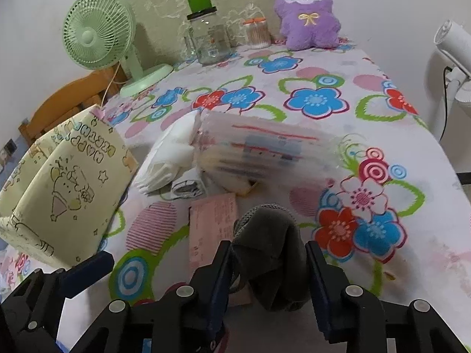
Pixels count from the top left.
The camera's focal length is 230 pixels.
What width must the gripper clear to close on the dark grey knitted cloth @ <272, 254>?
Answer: 3.1 cm.
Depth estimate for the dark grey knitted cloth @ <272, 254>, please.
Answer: 9.6 cm.
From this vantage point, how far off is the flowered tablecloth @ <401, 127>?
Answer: 21.1 cm.
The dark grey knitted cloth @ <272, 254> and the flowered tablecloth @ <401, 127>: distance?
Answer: 20.6 cm.
